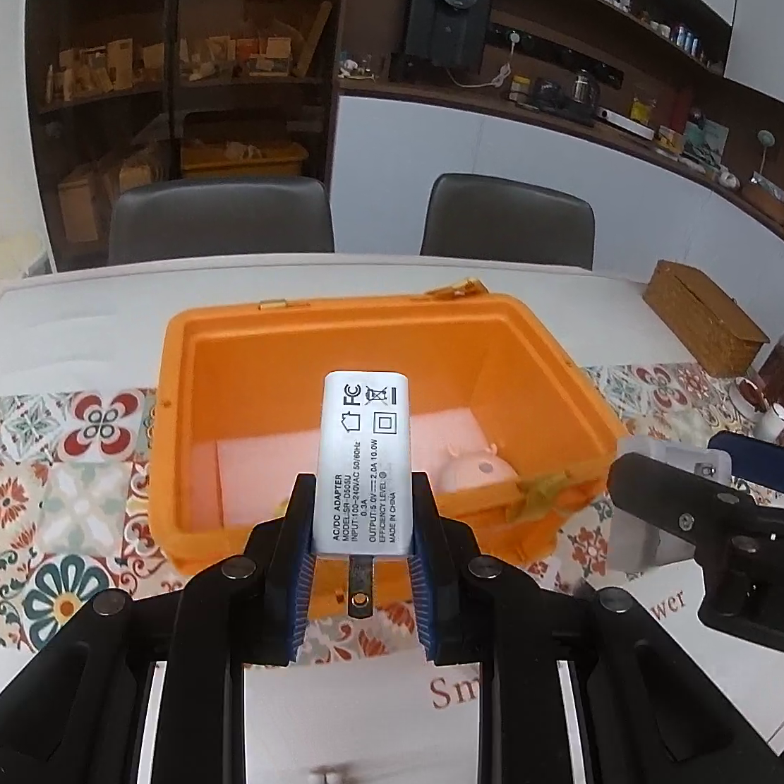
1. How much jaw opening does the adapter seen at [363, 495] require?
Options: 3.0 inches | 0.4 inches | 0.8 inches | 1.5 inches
0.8 inches
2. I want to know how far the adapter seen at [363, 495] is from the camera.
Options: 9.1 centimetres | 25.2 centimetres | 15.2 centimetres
9.1 centimetres
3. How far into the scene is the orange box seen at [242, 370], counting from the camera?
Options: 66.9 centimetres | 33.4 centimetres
33.4 centimetres
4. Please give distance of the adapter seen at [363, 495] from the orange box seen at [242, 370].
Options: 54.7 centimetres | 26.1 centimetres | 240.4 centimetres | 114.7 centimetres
26.1 centimetres
